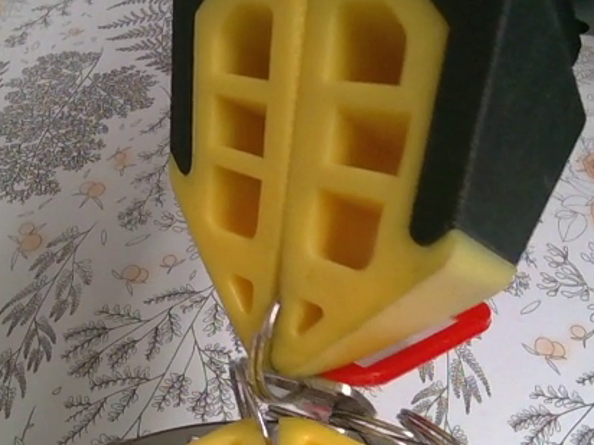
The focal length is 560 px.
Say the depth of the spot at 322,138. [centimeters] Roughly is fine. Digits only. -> 8
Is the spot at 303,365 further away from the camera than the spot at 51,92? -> nope
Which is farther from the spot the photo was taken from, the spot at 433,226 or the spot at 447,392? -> spot at 447,392
